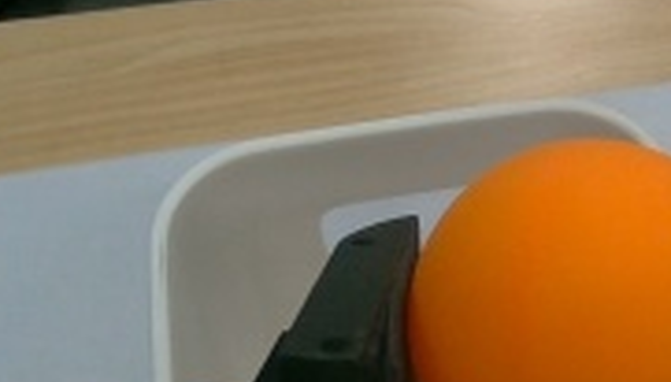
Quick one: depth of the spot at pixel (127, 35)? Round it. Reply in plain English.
The spot at pixel (127, 35) lies at roughly 14 in from the camera.
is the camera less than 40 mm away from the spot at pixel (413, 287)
no
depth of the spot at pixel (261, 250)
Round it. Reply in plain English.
The camera is separated from the spot at pixel (261, 250) by 7 in.
